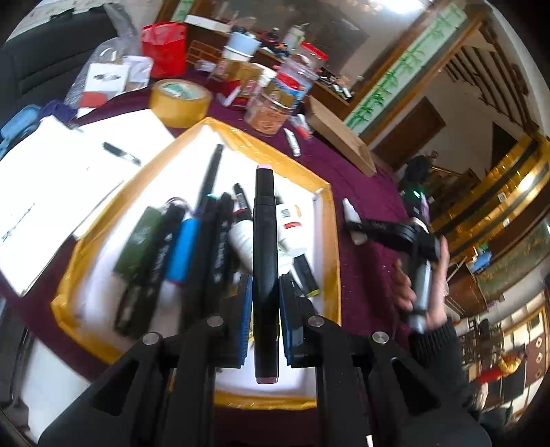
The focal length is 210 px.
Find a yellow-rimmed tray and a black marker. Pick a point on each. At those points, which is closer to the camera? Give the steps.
Yellow-rimmed tray: at (332, 248), depth ≈ 25.4 cm
Black marker: at (265, 224), depth ≈ 13.3 cm
Compare the depths: 13.3 < 25.4
Answer: black marker
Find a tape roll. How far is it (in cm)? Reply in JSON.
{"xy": [180, 98], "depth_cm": 26.6}
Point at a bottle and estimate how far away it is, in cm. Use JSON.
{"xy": [351, 211], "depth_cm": 39.6}
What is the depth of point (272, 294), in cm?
11.4
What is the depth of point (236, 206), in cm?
25.7
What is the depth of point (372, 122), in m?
1.247
